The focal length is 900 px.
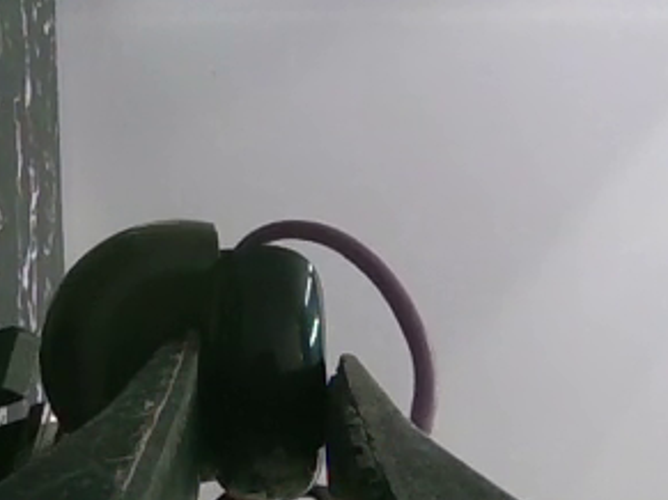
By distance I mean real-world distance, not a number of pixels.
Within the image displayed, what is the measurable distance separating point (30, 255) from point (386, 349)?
37.6cm

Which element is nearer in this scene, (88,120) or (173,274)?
(173,274)

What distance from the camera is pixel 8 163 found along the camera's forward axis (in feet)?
2.30

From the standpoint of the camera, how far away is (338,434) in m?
0.12

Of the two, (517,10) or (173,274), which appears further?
(517,10)

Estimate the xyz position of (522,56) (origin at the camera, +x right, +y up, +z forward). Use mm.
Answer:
(192, 199, 938)

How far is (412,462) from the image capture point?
9.7cm

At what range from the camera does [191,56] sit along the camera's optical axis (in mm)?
918

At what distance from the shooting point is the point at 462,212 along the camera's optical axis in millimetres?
936

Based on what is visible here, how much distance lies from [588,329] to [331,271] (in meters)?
0.27

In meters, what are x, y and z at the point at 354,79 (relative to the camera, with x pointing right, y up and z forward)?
(0.020, 0.176, 0.929)

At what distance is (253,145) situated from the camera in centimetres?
92.3

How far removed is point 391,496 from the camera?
8.6cm

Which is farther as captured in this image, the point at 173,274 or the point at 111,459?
the point at 173,274

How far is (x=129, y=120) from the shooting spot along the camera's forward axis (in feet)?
2.99

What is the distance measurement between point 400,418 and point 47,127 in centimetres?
78.4

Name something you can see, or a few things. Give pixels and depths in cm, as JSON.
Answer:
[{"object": "black rounded plastic charging case", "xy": [274, 319], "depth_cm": 13.8}]

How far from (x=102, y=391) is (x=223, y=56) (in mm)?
802
